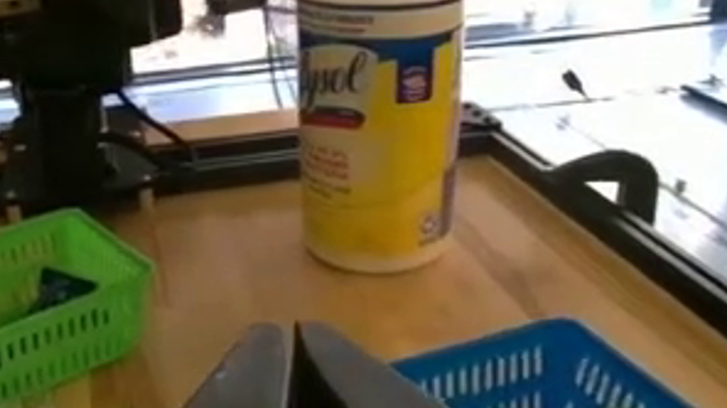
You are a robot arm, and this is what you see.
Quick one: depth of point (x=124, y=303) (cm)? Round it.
The depth is 43 cm.
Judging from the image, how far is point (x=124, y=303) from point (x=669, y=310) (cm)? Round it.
They're about 32 cm apart.
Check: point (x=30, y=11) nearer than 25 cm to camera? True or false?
False.
